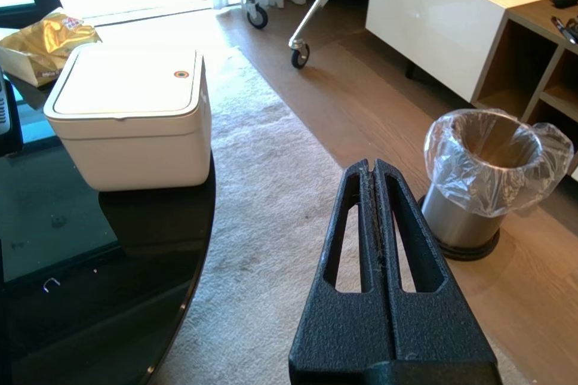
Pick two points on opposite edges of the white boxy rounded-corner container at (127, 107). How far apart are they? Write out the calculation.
Physical size: about 16.6 cm
Edge pixels: (127, 48), (127, 189)
Size in the image = 189 - 48 = 141 px
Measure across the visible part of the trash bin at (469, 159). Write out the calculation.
Physical size: about 26.0 cm
Edge pixels: (433, 123), (519, 209)
Size in the image = sqrt((519 - 433)^2 + (209 - 123)^2) = 122 px
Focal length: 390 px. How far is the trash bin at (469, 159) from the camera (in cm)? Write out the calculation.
Depth = focal length * physical size / size in the image = 390 * 26.0 / 122 = 83.1 cm
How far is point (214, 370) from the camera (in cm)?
76.9
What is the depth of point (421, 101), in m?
1.490
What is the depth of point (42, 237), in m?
0.409
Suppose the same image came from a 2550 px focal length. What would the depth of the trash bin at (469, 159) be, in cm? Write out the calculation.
Depth = focal length * physical size / size in the image = 2550 * 26.0 / 122 = 543.4 cm
